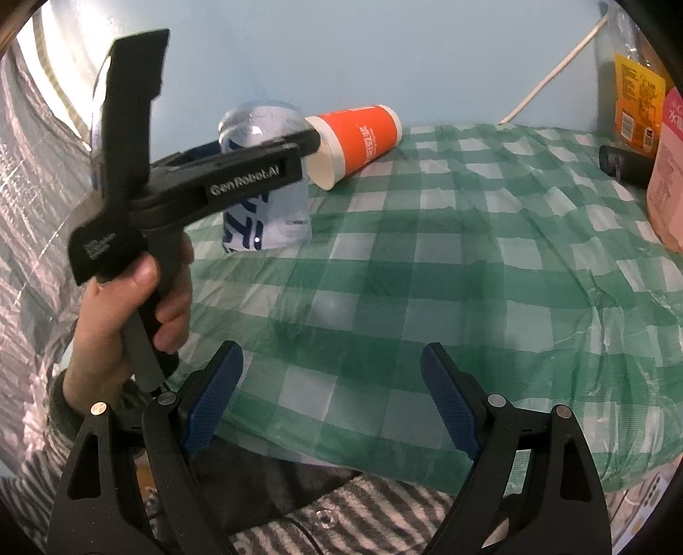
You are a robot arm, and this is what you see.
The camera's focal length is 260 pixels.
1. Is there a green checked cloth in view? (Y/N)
Y
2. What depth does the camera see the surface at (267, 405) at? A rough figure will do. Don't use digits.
Sixteen centimetres
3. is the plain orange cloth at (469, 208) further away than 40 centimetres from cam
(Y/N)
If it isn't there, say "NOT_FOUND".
NOT_FOUND
